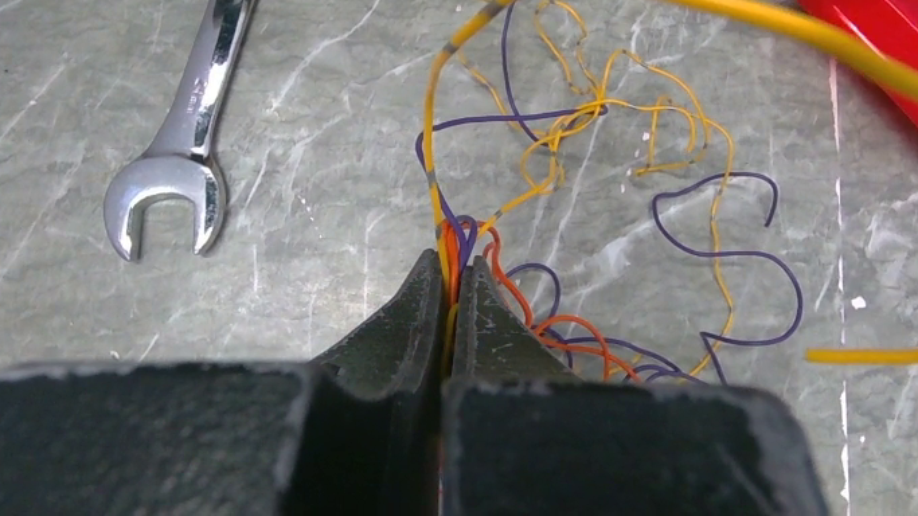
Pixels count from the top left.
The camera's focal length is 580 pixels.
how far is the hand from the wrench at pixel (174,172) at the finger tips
16.1 cm
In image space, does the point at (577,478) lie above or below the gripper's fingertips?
below
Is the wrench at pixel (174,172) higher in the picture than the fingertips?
yes
